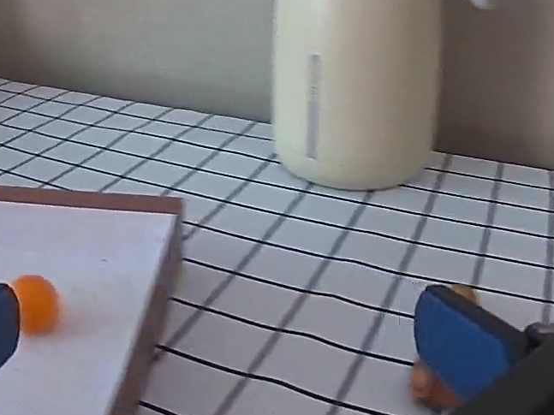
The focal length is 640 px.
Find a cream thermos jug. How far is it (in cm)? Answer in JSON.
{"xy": [356, 15], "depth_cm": 45.0}
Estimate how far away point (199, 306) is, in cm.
36.9
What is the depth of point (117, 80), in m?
0.759
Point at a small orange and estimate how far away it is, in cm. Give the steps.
Location: (38, 298)
Opposite edges: (31, 274), (44, 333)
Size in pixels = sqrt((44 - 31)^2 + (333 - 274)^2) = 60 px
Real size: about 3.3 cm
Distance from the camera = focal length * real size / size in pixels = 640 * 3.3 / 60 = 35.2 cm
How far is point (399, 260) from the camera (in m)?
0.405
